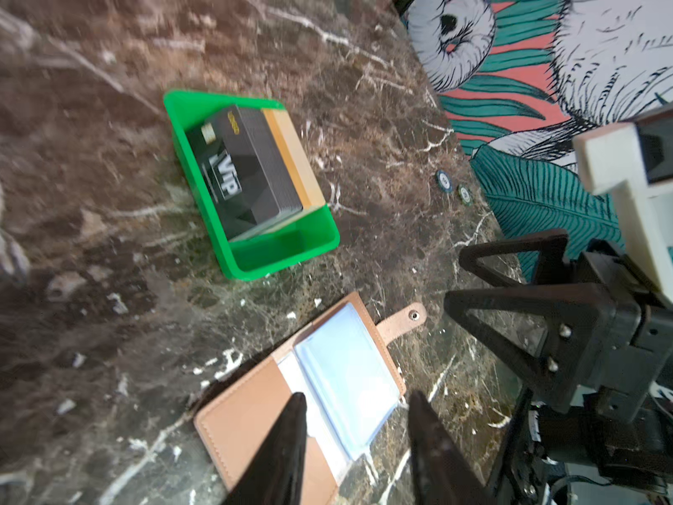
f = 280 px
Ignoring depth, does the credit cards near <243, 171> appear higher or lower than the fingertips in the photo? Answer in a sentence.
The credit cards near <243, 171> is higher in the photo.
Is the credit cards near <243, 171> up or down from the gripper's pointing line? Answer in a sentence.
In the gripper frame, the vertical direction toward the credit cards near <243, 171> is up.
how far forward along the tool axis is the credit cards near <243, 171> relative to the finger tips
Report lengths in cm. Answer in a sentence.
The approach-axis offset between the TCP and the credit cards near <243, 171> is 14.6 cm.
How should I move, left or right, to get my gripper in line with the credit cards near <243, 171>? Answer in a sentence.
To reach the credit cards near <243, 171>, the hand has to go left.
